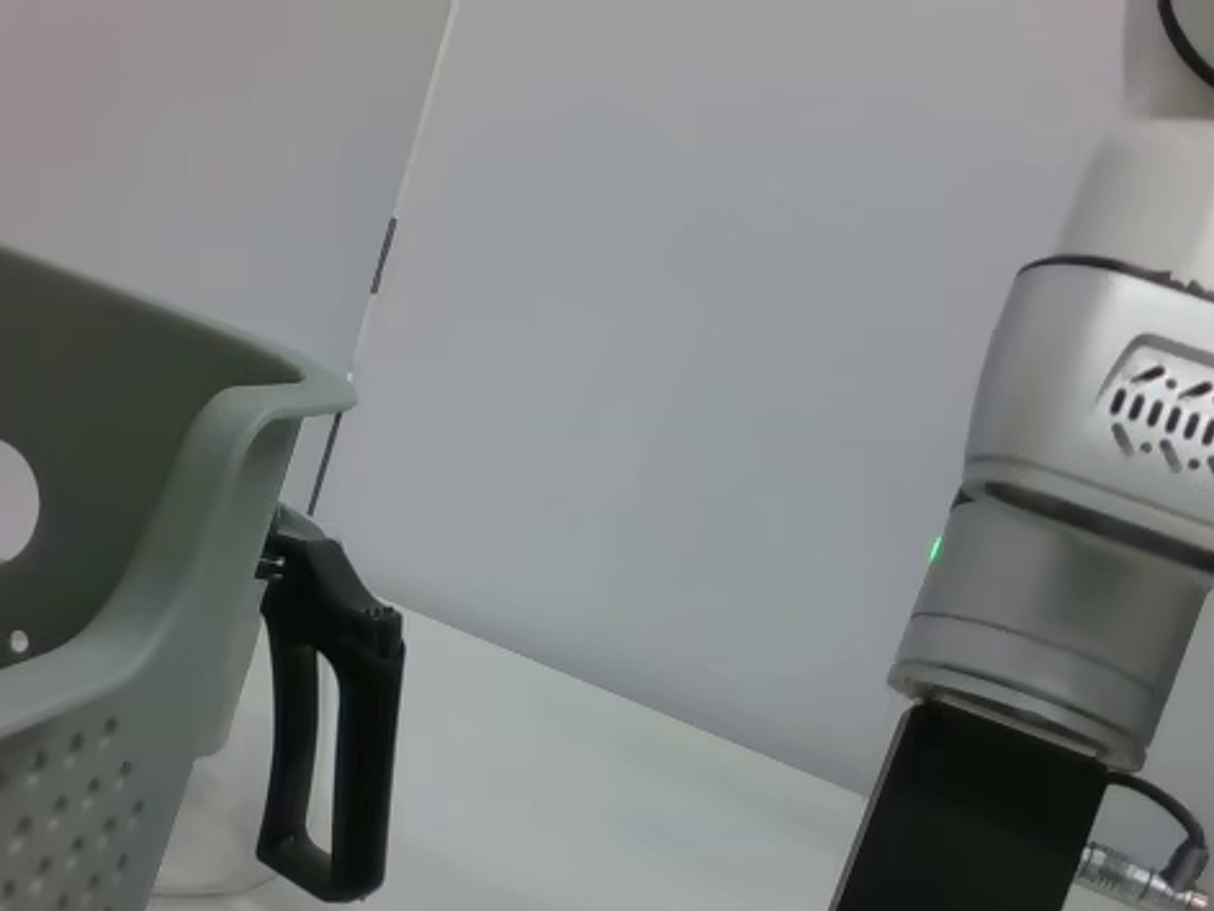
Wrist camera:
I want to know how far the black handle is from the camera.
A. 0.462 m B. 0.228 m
A.
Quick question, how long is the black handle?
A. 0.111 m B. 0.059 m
A.
